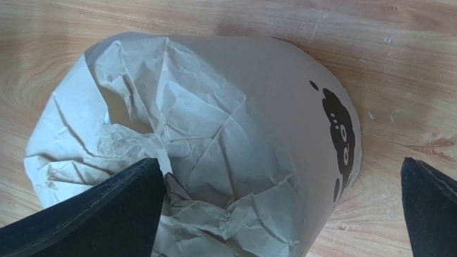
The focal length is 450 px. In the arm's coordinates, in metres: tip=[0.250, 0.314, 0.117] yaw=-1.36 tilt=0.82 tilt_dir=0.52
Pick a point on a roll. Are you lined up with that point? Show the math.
Roll: pixel (207, 143)
Going straight down, the gripper lands at: (279, 171)
Offset right in the image ≈ -0.017 m
Offset up in the image ≈ 0.012 m
Image right, in the arm's axes = (cos(yaw), sin(yaw)) = (cos(-1.36), sin(-1.36)) = (0.209, -0.978)
Image up, in the arm's axes = (-sin(yaw), cos(yaw)) = (0.978, 0.209)
Move = offset right × image right + offset up × image up = -0.017 × (0.209, -0.978) + 0.012 × (0.978, 0.209) = (0.008, 0.019) m
New position = tip + move = (0.250, 0.314) + (0.008, 0.019) = (0.258, 0.333) m
Distance to move = √(0.008² + 0.019²) = 0.021 m
Lined up (within 0.02 m)? 0.021 ≥ 0.02, so no
